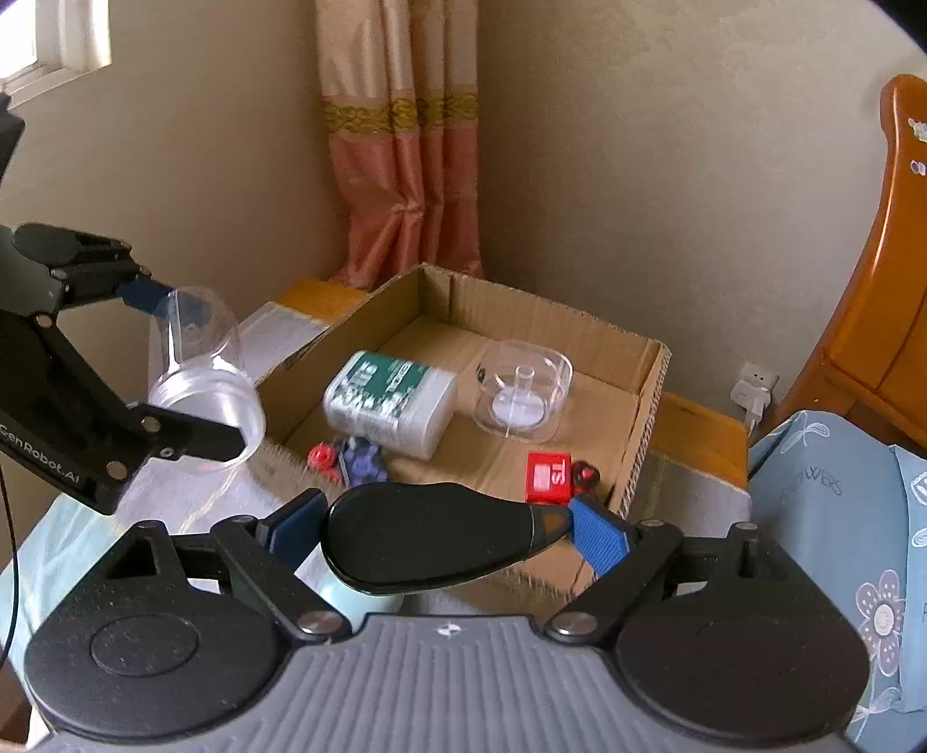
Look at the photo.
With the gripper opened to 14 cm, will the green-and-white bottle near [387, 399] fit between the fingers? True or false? True
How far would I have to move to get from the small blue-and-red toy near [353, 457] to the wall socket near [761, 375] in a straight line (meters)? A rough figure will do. About 0.88 m
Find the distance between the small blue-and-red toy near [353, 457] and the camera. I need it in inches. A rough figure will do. About 12 in
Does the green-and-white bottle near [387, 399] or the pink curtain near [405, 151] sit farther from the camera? The pink curtain
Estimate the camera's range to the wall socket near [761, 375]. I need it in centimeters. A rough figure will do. About 75 cm
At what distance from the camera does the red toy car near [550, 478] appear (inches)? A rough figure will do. About 11 in
